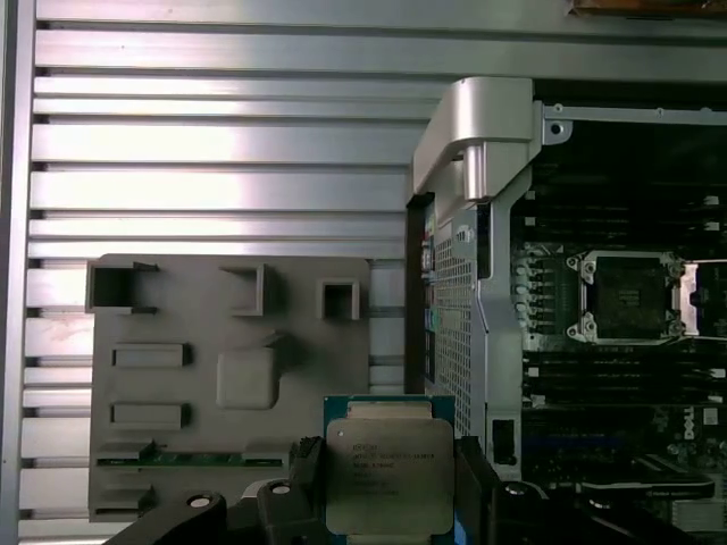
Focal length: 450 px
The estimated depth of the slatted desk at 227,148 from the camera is 371 mm.
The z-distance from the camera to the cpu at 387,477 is 150 mm.
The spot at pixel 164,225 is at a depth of 367 mm.
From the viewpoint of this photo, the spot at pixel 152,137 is 369 mm away.
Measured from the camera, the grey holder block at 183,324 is 357 mm away.
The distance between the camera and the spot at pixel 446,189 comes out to 300 mm.
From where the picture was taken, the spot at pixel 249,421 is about 356 mm away.
